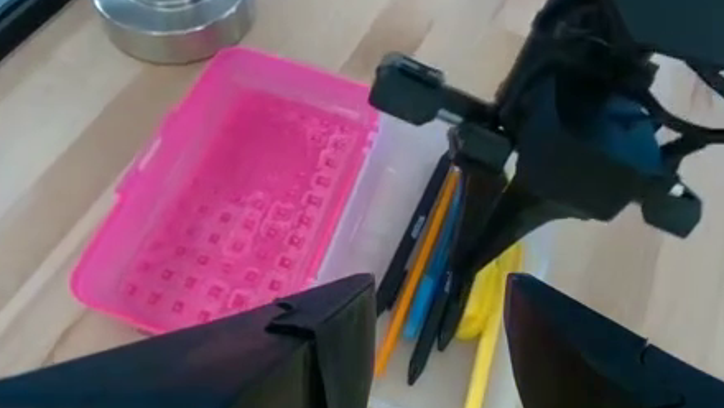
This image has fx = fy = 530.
pixel (x=257, y=333) or pixel (x=522, y=326) farther away = Pixel (x=522, y=326).
distance from camera to pixel (x=129, y=255) = 13.9 inches.
camera depth of pixel (x=315, y=165) = 15.8 inches.
depth of pixel (x=468, y=217) = 11.9 inches.
Euclidean pixel (x=129, y=255)–pixel (x=315, y=165) = 5.6 inches.
pixel (x=558, y=127) vs pixel (x=132, y=119) nearer camera = Pixel (x=558, y=127).
